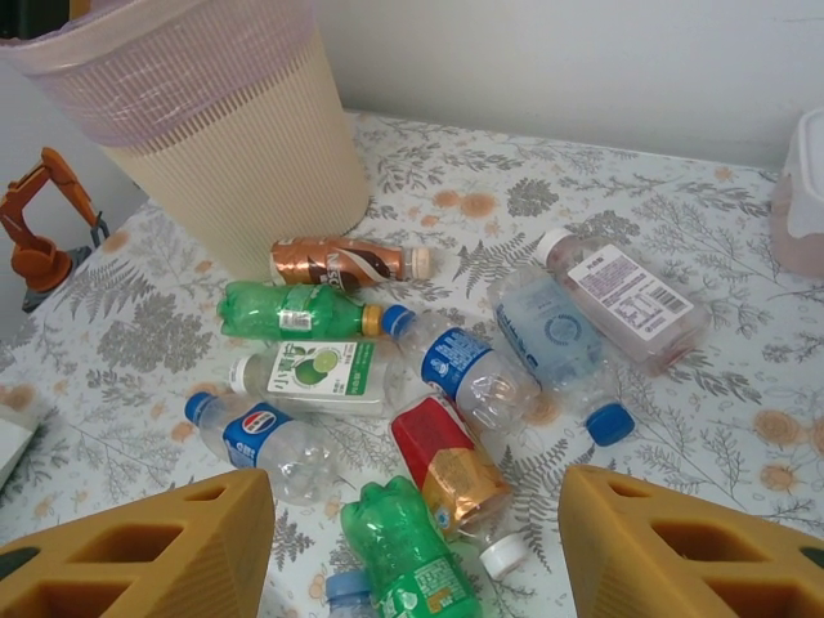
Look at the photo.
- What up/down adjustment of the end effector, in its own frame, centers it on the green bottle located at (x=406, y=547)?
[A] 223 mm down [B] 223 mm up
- A
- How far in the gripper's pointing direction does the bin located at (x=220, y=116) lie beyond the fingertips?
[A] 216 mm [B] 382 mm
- B
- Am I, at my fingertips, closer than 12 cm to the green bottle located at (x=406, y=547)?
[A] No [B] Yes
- A
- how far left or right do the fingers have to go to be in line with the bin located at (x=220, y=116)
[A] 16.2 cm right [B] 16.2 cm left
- B
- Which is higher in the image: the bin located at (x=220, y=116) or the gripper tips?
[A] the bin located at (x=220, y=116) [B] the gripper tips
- A
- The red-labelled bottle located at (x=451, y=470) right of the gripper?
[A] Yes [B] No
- A
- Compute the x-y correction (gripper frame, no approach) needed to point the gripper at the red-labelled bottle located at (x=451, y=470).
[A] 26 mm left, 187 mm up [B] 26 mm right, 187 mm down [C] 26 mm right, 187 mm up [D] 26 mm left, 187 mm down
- B
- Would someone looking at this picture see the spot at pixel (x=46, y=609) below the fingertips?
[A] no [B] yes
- B
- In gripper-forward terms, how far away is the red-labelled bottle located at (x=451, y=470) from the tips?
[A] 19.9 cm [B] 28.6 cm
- A
